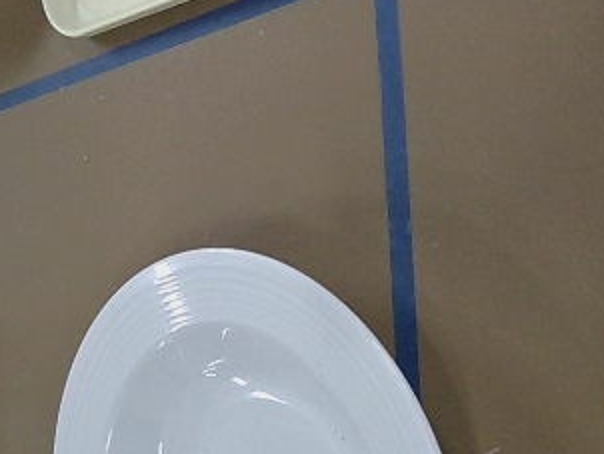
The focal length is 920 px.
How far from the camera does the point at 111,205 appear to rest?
0.461m

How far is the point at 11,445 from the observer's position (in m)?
0.519

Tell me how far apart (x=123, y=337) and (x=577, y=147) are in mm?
204

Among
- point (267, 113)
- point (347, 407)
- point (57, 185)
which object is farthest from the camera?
point (57, 185)

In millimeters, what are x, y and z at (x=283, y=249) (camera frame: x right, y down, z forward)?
(-8, 9, 385)

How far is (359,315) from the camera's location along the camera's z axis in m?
0.359

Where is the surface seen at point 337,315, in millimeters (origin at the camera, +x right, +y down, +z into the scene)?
(12, 30, 322)

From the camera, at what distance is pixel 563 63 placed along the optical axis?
31.0cm

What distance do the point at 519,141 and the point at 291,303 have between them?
3.77 inches

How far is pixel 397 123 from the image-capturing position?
1.150ft

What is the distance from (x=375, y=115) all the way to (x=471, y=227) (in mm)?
59

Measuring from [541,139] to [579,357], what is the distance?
0.071 metres

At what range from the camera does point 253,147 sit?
397 mm

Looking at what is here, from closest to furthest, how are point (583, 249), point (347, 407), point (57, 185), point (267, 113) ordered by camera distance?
point (583, 249), point (347, 407), point (267, 113), point (57, 185)

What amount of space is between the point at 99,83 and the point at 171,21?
61 mm

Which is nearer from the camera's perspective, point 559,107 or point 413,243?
point 559,107

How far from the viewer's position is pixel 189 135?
16.69 inches

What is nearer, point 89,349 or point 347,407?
point 347,407

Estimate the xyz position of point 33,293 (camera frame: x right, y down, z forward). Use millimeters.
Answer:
(-151, 37, 506)

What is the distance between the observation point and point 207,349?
38.1 centimetres

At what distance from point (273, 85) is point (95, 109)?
124mm

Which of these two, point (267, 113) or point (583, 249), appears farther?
point (267, 113)

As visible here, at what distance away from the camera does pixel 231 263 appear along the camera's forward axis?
0.356 metres
